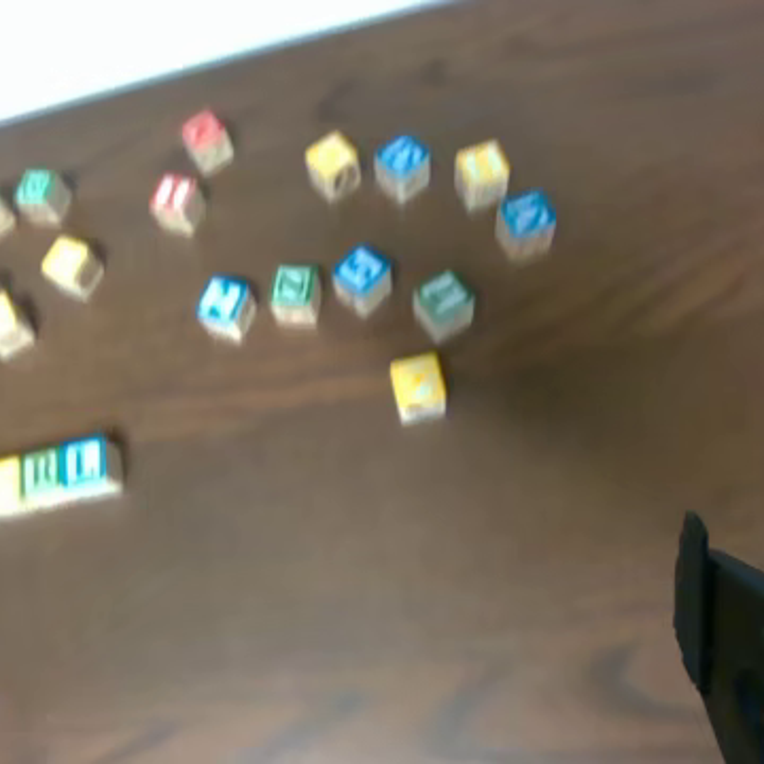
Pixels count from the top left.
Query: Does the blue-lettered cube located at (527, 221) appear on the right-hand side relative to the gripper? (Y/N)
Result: Y
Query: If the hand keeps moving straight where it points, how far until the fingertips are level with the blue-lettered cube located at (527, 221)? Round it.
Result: That'd be 0.40 m.
